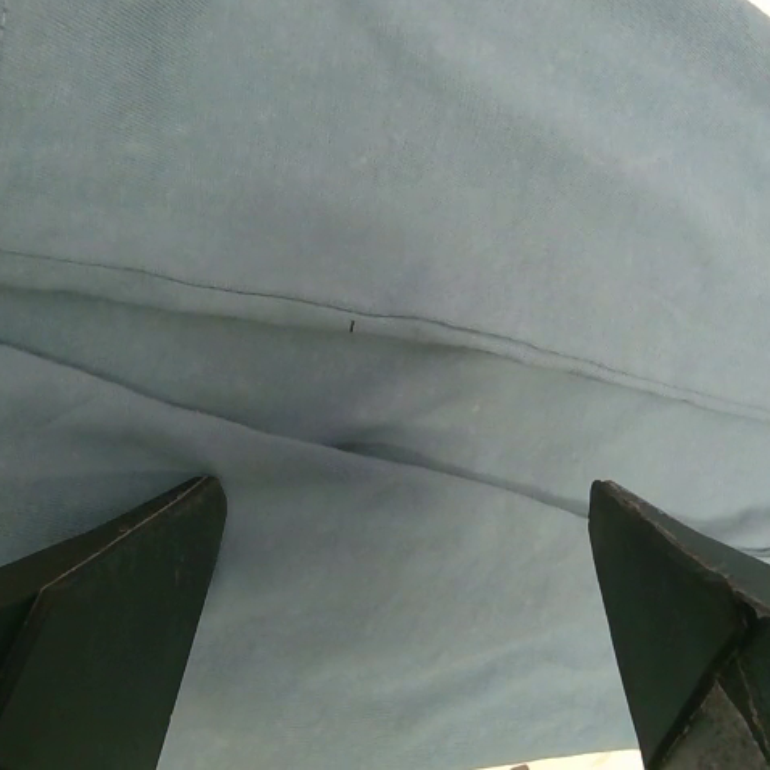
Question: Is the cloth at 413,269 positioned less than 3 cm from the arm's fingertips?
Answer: no

